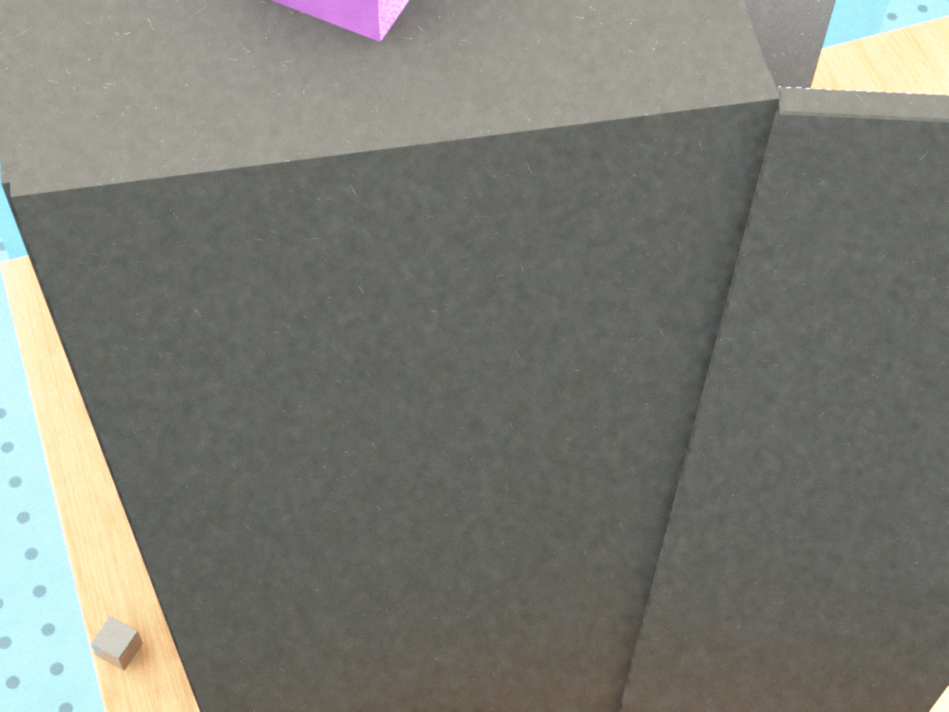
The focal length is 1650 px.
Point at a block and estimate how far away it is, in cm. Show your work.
Pixel: (117, 643)
Edges: (99, 631), (134, 655)
Apparent span = √((134 - 99)² + (655 - 631)²) = 42 px
Real span ≈ 3.2 cm
Distance from the camera = focal length · real span / apparent span = 1650 · 3.2 / 42 = 125.7 cm
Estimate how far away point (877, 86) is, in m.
1.574
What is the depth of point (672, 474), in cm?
90.9
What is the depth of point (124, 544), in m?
1.313
